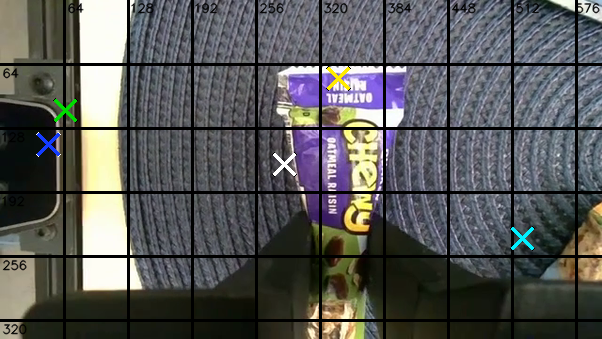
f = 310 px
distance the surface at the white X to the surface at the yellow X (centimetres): 4.4
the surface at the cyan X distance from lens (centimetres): 10.9
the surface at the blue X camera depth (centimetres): 11.9
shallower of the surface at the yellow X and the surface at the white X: surface at the yellow X
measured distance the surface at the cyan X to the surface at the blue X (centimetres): 18.4
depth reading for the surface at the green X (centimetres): 12.4
